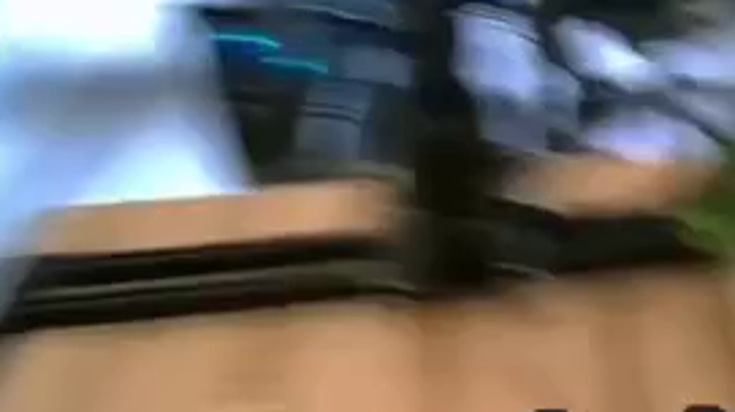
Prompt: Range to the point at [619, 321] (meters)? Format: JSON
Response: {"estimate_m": 0.642}

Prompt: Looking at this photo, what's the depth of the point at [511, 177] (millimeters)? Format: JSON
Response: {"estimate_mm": 639}

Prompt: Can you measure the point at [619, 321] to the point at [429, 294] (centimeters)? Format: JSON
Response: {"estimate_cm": 15.3}

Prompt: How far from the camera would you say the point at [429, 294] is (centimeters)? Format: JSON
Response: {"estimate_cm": 70.3}

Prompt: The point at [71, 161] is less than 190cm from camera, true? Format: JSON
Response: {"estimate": false}

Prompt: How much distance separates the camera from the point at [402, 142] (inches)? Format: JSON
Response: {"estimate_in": 25.5}

